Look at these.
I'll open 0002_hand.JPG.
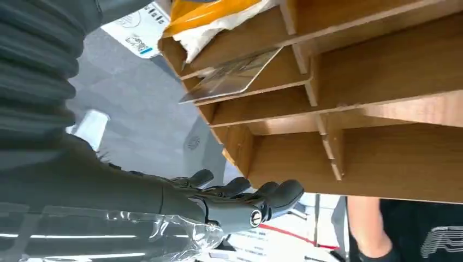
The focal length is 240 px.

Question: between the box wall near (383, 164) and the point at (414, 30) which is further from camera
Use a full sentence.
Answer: Of the box wall near (383, 164) and the point at (414, 30), the more distant from the viewpoint is the box wall near (383, 164).

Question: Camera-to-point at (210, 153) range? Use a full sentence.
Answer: The distance from the camera to the point at (210, 153) is 133.5 cm.

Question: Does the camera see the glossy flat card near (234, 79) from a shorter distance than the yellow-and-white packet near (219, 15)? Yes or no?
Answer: yes

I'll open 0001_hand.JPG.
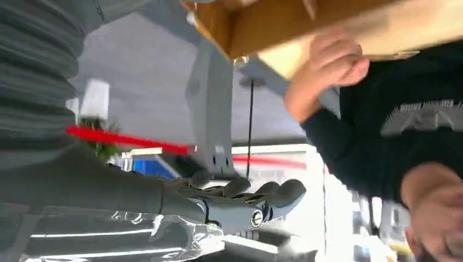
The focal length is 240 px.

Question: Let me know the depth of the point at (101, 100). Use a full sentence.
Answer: The z-distance from the camera to the point at (101, 100) is 262.9 cm.

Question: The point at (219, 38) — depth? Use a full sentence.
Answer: In this image, the depth of the point at (219, 38) is roughly 25.0 cm.

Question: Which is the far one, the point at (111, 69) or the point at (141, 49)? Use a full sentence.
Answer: Between the point at (111, 69) and the point at (141, 49), the more distant from the lens is the point at (111, 69).

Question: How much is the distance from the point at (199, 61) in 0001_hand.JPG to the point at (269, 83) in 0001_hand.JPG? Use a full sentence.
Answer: The segment joining the point at (199, 61) in 0001_hand.JPG and the point at (269, 83) in 0001_hand.JPG has a length of 135.6 cm.

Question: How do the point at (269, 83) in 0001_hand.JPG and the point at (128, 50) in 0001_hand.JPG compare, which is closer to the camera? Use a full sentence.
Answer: Comparing the point at (269, 83) in 0001_hand.JPG with the point at (128, 50) in 0001_hand.JPG, the nearer to the camera is the point at (128, 50) in 0001_hand.JPG.

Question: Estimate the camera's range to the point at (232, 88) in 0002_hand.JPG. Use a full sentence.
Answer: From where the picture was taken, the point at (232, 88) in 0002_hand.JPG is about 12.6 cm away.

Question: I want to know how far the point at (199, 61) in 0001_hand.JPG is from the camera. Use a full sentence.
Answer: In camera coordinates, the point at (199, 61) in 0001_hand.JPG has a depth of 138.1 cm.

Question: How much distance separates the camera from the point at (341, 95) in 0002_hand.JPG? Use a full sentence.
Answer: The picture puts the point at (341, 95) in 0002_hand.JPG at a depth of 15.7 cm.

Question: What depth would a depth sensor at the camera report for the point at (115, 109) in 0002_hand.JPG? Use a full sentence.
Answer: In camera coordinates, the point at (115, 109) in 0002_hand.JPG has a depth of 247.5 cm.

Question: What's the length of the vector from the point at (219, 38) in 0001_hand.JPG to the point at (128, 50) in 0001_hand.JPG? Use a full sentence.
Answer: Measured point to point, the point at (219, 38) in 0001_hand.JPG and the point at (128, 50) in 0001_hand.JPG are 202.6 cm apart.

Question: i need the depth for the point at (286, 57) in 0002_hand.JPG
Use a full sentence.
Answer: The range from the camera to the point at (286, 57) in 0002_hand.JPG is 16.7 cm.

